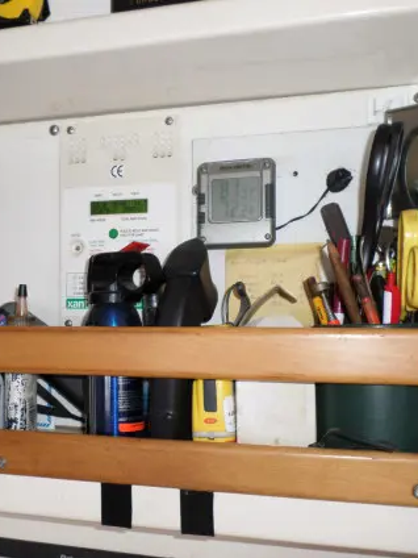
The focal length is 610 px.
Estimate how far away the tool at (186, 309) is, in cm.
53.5
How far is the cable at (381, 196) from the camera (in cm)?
50.5
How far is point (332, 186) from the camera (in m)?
0.551
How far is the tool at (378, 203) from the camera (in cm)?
50.5
